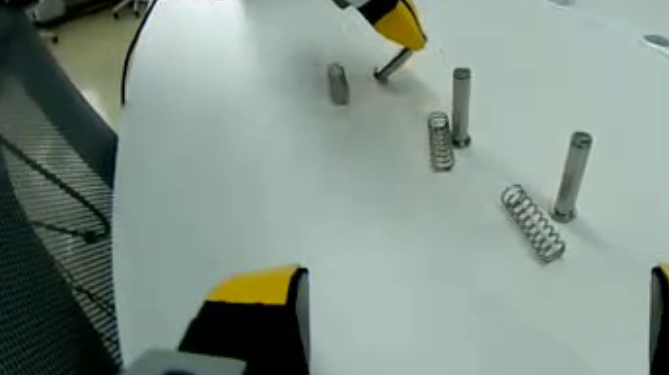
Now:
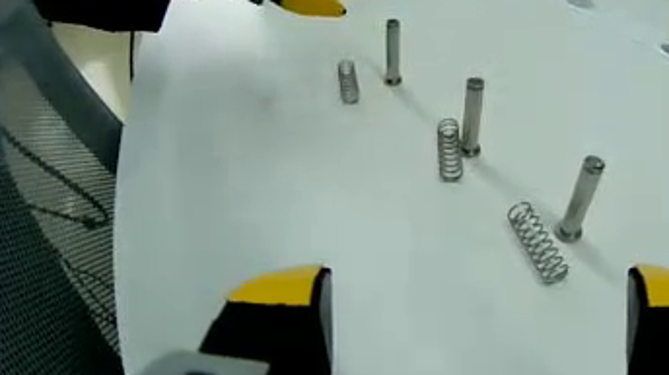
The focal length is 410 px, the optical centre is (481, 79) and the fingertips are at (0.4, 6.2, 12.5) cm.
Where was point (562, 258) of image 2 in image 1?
[558, 236]
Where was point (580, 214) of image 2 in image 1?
[573, 193]
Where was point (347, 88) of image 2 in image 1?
[336, 90]
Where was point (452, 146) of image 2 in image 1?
[442, 138]
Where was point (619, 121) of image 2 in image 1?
[607, 108]
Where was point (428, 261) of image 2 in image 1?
[423, 248]
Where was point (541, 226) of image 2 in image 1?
[535, 206]
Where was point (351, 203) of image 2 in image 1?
[344, 198]
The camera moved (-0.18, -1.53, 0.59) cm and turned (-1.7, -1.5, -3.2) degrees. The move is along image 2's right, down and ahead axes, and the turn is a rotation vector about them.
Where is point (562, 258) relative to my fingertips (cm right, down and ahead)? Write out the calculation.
Match in image 1: (558, 236)
Lens distortion: too large to triangulate
Estimated depth ≈ 20.1 cm
Right of the camera ≈ 4.3 cm
Down from the camera ≈ 9.6 cm
From the fingertips = (right, down, depth) − fingertips = (4.3, 9.6, 20.1) − (0.4, 6.2, 12.5) = (3.9, 3.4, 7.6) cm
Between the fingers? no
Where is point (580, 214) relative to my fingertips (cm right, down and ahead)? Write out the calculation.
Match in image 1: (573, 193)
Lens distortion: too large to triangulate
Estimated depth ≈ 21.4 cm
Right of the camera ≈ 5.5 cm
Down from the camera ≈ 7.5 cm
From the fingertips = (right, down, depth) − fingertips = (5.5, 7.5, 21.4) − (0.4, 6.2, 12.5) = (5.1, 1.3, 8.9) cm
Between the fingers? no
